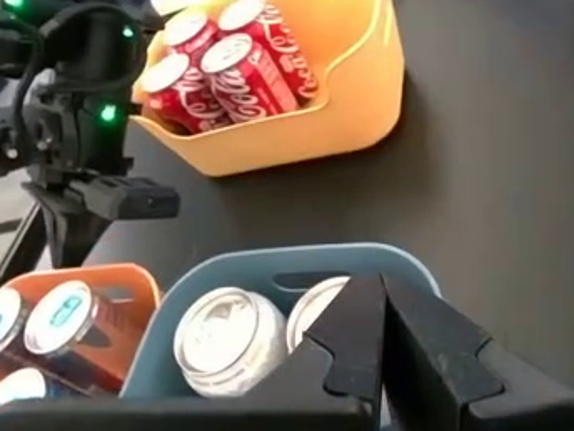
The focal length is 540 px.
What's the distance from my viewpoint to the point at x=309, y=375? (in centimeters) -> Approx. 6.4 cm.
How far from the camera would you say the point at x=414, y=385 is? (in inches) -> Approx. 2.9 in.
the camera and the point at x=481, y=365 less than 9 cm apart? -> Yes.
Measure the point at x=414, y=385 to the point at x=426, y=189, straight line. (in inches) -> Approx. 16.1 in.
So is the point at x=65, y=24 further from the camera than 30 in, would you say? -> No.
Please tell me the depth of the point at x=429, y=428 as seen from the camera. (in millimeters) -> Approx. 69 mm.
